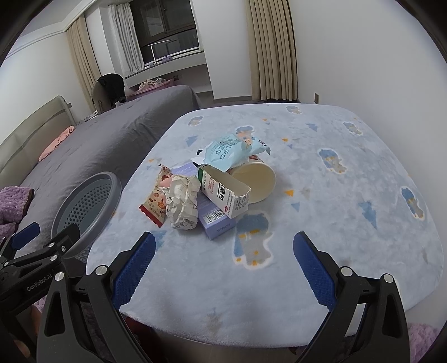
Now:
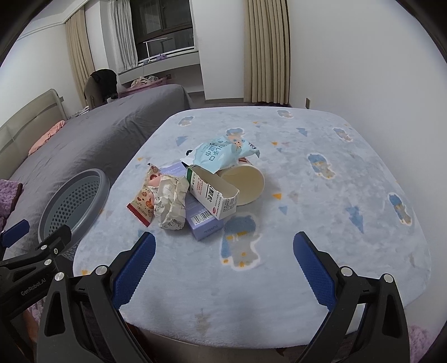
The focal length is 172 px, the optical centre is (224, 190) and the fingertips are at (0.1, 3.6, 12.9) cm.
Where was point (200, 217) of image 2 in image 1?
[212, 216]
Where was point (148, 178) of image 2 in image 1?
[159, 179]
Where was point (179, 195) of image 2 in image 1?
[190, 195]
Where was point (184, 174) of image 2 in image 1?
[195, 174]
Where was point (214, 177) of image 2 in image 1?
[225, 176]
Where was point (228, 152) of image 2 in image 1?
[238, 150]
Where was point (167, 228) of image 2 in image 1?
[179, 228]
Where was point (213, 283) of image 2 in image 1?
[224, 283]
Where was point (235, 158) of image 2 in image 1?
[245, 156]
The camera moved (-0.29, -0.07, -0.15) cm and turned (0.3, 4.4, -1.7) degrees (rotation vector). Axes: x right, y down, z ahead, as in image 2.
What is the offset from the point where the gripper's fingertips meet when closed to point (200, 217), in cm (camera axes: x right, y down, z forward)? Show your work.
Match in image 1: (212, 216)
Lens distortion: small
With the camera's turn undone = (212, 216) rotated by (-0.3, -4.4, 1.7) degrees = (198, 217)
Shift in x = 198 - 200 = -2 px, too small to triangulate
Depth by eye ≈ 22.0 cm
Right of the camera = (x - centre x) × depth / focal length = (200 - 224) × 22.0 / 172 = -3.1 cm
Down from the camera = (y - centre y) × depth / focal length = (217 - 190) × 22.0 / 172 = 3.5 cm
Offset = (right, down, depth) - fingertips = (-3.1, 3.5, 22.0) - (0.1, 3.6, 12.9) = (-3.2, -0.1, 9.1) cm
Between the fingers? no
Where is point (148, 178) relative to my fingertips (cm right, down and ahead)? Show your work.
Match in image 1: (159, 179)
Lens distortion: small
With the camera's turn undone = (159, 179) rotated by (-0.3, -4.4, 1.7) degrees = (144, 177)
Shift in x = 144 - 148 = -4 px, too small to triangulate
Depth by eye ≈ 29.6 cm
Right of the camera ≈ -14.1 cm
Down from the camera ≈ -2.3 cm
Offset = (right, down, depth) - fingertips = (-14.1, -2.3, 29.6) - (0.1, 3.6, 12.9) = (-14.2, -5.9, 16.7) cm
Between the fingers? no
